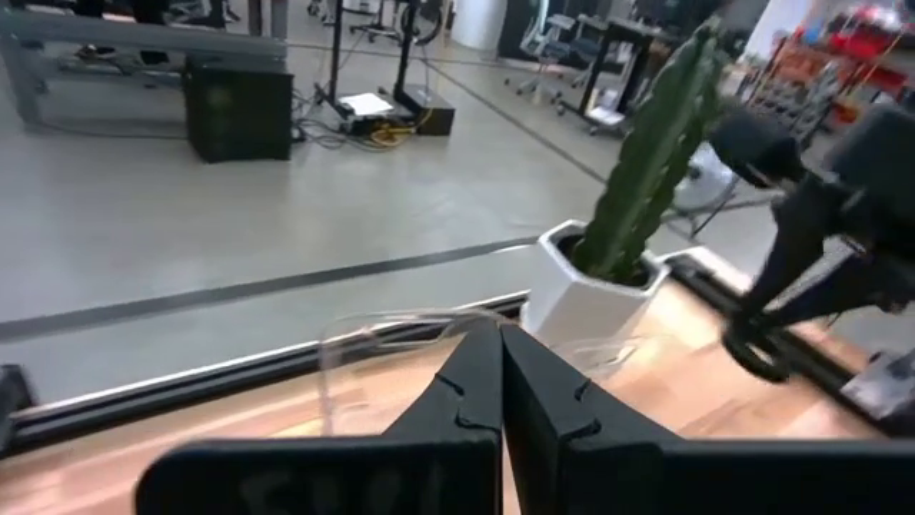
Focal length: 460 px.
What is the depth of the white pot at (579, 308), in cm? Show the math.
Physical size ≈ 11.8 cm
Edges: (535, 271), (640, 317)
Apparent size = √((640 − 535)² + (317 − 271)²) = 115 px
Depth = focal length × physical size ÷ apparent size = 460 × 11.8 ÷ 115 = 47.2 cm
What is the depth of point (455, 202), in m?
2.747
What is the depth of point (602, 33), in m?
4.405
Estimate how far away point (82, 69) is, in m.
2.395
